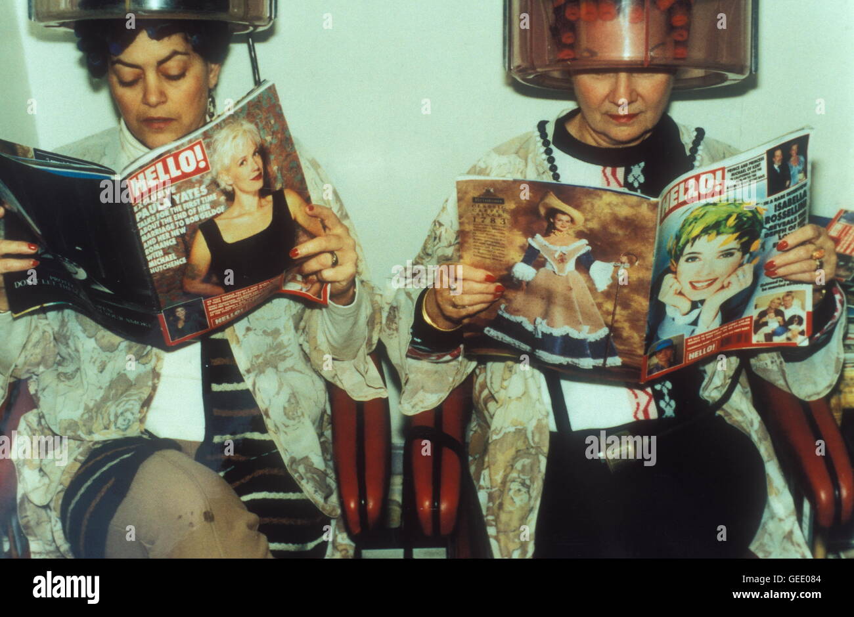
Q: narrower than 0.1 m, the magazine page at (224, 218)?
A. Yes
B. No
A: B.
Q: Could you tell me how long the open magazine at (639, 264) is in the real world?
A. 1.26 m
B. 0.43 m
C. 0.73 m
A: B.
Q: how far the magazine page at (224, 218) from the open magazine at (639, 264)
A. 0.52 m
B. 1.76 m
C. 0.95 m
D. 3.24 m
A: A.
